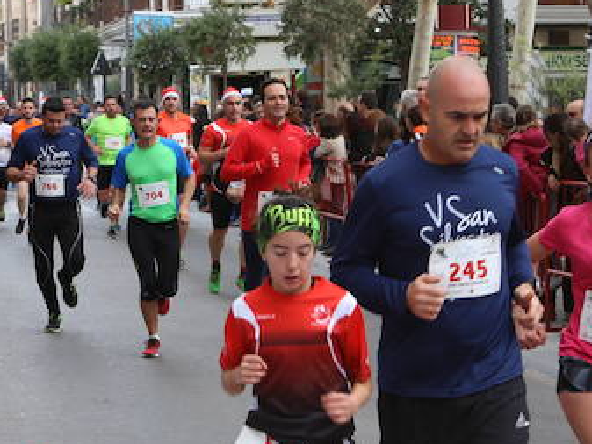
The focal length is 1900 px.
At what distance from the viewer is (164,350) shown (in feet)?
47.6

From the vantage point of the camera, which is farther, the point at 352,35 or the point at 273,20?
the point at 273,20

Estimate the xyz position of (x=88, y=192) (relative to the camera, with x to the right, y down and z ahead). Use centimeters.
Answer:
(-169, -24, 1567)

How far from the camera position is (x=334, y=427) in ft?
18.7

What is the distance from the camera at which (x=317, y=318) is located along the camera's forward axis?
5740 millimetres

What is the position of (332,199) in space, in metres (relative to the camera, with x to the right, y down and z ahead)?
(0.43, -0.26, 21.91)

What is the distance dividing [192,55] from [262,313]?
4398 cm

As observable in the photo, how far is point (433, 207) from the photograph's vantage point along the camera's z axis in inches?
232

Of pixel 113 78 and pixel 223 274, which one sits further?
pixel 113 78

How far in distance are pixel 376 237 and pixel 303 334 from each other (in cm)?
45

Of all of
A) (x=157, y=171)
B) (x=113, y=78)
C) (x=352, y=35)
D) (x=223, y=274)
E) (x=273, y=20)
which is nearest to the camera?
(x=157, y=171)

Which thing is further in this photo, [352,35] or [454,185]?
[352,35]

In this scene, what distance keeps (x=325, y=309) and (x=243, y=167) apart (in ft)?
33.2

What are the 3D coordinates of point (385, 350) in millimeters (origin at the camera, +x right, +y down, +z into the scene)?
(286, 410, 6059)

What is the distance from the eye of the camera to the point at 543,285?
49.5 feet

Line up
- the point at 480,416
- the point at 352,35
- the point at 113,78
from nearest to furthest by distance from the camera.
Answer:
the point at 480,416 < the point at 352,35 < the point at 113,78

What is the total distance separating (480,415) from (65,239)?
1015 cm

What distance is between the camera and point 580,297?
6.79 meters

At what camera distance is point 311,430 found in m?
5.69

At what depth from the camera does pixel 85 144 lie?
16.3 meters

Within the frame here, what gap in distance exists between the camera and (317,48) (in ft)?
121

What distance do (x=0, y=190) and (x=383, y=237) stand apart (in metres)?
23.2

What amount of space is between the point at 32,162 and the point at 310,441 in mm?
10380
